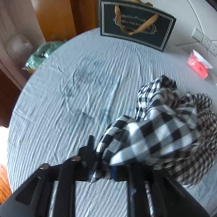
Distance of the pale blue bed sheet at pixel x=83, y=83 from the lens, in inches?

10

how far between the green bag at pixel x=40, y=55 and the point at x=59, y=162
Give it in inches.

25

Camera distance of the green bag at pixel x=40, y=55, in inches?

19

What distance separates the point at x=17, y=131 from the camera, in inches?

8

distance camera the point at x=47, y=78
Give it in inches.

10

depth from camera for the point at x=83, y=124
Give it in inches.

9

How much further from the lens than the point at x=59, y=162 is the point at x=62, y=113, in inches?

2

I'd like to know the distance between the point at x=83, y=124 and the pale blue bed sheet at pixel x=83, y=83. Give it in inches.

4

